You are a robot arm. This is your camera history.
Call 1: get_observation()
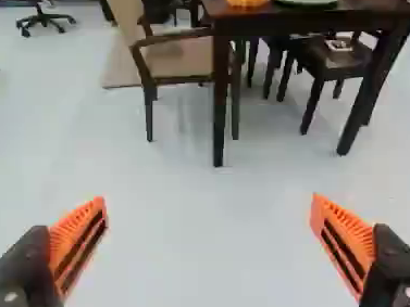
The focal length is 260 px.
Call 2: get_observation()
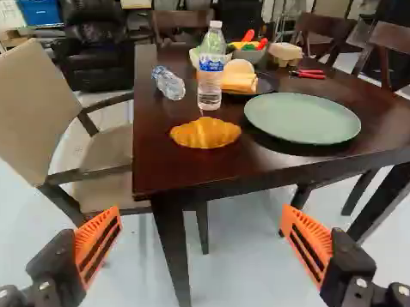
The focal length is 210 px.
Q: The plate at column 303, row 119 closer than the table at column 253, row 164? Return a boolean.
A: False
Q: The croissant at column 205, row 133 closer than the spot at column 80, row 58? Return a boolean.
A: True
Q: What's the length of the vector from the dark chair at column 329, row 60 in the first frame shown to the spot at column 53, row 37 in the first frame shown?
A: Looks like 9.3 feet.
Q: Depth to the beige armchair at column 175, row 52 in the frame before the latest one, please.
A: Close to 4.0 feet.
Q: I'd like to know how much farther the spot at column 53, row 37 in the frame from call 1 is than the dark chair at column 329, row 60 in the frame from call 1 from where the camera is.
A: Estimated 5.1 feet.
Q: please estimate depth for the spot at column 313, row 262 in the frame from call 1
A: The spot at column 313, row 262 in the frame from call 1 sits about 3.2 feet away.
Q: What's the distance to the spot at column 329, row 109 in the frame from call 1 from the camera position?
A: Roughly 5.6 feet.
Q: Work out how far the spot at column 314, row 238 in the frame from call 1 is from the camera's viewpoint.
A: It's about 3.4 feet away.
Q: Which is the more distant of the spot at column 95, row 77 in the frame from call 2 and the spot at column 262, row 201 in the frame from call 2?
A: That's the spot at column 95, row 77 in the frame from call 2.
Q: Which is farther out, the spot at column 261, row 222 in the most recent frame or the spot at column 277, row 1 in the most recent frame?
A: The spot at column 277, row 1 in the most recent frame, I'd say.
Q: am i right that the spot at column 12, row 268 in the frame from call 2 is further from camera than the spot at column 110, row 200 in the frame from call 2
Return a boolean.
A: True
